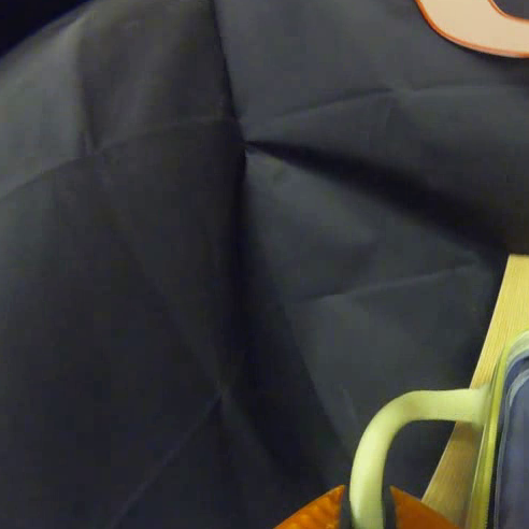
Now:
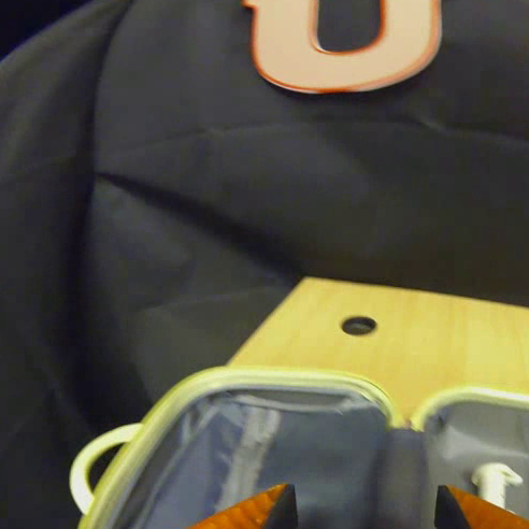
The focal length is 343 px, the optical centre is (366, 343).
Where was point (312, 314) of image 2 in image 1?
out of view
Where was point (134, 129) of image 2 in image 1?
[295, 91]
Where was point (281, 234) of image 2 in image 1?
[497, 206]
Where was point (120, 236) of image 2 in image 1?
[289, 213]
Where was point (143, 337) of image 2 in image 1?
[320, 330]
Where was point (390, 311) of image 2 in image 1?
out of view
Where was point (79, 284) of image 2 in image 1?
[238, 270]
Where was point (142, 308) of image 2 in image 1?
[320, 296]
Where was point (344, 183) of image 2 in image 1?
out of view
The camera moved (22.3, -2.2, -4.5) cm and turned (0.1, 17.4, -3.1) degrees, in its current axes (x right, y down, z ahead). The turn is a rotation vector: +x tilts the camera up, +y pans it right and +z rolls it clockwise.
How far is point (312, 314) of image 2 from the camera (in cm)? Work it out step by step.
In image 1: out of view, so can't triangulate
Estimated depth: about 59.5 cm
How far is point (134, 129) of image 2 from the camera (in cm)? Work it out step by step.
In image 1: (295, 91)
Lens distortion: too large to triangulate
Estimated depth: about 40.4 cm
